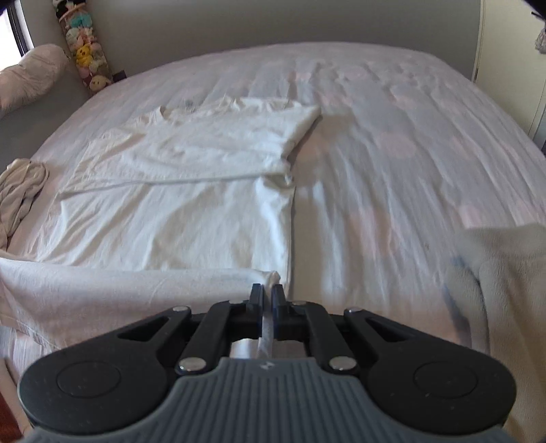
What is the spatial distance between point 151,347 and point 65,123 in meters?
1.270

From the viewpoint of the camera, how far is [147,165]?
1.319 feet

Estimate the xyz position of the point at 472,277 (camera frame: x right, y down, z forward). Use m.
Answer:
(0.191, 0.046, 0.179)

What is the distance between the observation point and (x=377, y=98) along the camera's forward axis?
0.456 metres

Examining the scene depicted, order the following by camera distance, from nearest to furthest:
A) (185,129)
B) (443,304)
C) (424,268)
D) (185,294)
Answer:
(185,294) < (443,304) < (424,268) < (185,129)

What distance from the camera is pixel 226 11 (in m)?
1.254

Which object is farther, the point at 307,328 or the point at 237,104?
the point at 237,104

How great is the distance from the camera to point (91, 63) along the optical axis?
1.351 meters

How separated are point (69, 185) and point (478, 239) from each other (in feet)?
2.219

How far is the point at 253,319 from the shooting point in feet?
0.295

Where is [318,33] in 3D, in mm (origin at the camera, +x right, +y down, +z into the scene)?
(345, -1339, 1349)

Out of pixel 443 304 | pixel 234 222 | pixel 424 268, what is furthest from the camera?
pixel 234 222

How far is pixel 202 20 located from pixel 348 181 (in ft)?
5.943

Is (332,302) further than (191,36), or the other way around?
(191,36)

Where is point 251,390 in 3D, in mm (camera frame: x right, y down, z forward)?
(-4, 35, 47)

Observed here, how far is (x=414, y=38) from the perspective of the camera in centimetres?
122.4

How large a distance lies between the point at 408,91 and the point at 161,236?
604 mm

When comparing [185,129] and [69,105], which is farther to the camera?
[69,105]

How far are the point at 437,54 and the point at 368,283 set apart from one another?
82.20 inches

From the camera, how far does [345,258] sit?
25.4cm

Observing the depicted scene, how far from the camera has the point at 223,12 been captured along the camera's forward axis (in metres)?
1.260

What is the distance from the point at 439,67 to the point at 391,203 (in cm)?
82.0

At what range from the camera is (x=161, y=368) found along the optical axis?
2.01 inches
